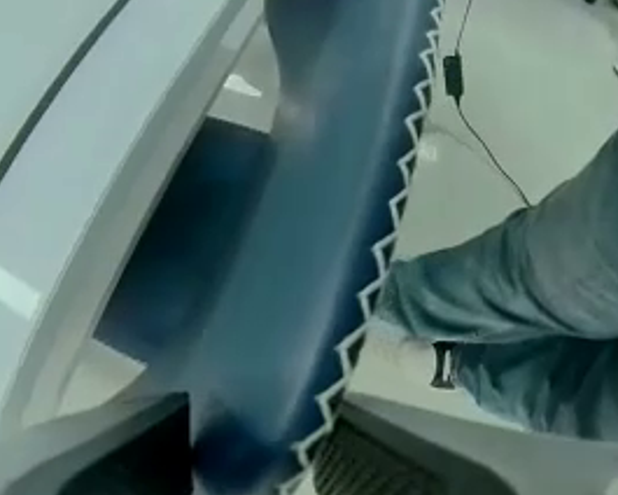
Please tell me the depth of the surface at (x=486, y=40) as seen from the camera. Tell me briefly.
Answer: Roughly 1240 millimetres.
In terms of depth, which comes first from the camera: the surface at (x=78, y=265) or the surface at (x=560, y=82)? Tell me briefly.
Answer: Closer: the surface at (x=78, y=265)
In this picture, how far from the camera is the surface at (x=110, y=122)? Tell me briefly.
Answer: I'd estimate 118 millimetres.
